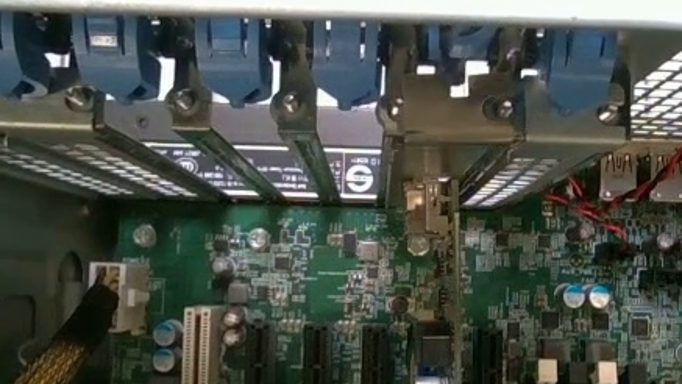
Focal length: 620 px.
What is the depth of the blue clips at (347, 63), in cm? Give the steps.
Actual span ≈ 1.0 cm
Endpoints: (319, 63), (377, 65)
Apparent span = √((377 - 319)² + (65 - 63)²) = 58 px
Depth = focal length · actual span / apparent span = 620 · 1.0 / 58 = 10.7 cm
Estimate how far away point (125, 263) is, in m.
0.224
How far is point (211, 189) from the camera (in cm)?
20.3
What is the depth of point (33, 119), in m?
0.116
